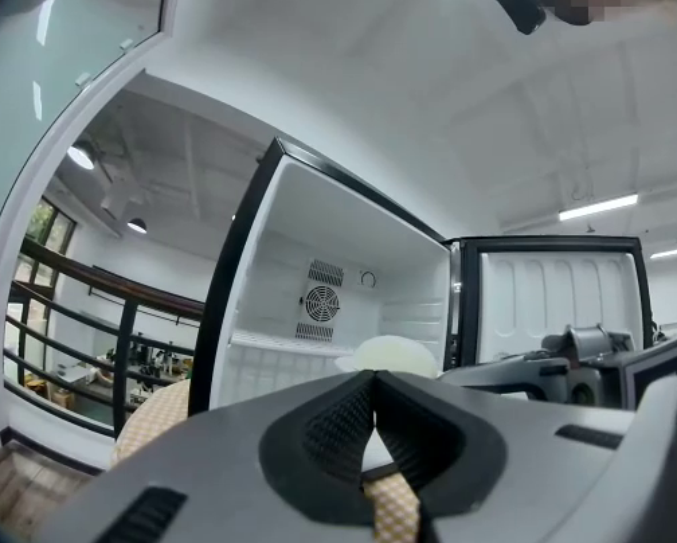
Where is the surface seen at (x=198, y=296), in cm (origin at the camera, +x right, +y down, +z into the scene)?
(-300.4, 51.6, 397.9)

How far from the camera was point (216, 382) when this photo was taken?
17.9 cm

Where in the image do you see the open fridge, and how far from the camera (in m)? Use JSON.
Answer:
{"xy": [325, 295], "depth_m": 0.463}

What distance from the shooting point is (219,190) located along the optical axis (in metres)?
2.987

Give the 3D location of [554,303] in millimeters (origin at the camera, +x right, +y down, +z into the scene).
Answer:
(384, 58, 245)

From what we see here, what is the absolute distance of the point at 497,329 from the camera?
0.966 ft

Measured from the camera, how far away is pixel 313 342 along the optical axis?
440 mm

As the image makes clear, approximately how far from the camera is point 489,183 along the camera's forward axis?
2.630 meters

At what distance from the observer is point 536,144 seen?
1.757 metres

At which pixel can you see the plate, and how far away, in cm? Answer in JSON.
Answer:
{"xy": [398, 356], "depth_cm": 17.9}

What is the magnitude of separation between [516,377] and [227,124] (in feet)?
5.788

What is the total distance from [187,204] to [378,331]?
428.2 centimetres

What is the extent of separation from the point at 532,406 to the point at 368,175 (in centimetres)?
175.1

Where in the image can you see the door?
[559,295]

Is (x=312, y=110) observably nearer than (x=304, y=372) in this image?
No

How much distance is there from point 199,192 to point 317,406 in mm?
4084

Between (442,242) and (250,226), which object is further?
(442,242)

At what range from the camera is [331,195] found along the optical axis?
0.998 feet

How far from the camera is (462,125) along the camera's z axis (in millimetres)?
1995

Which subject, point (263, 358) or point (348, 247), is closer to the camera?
point (263, 358)
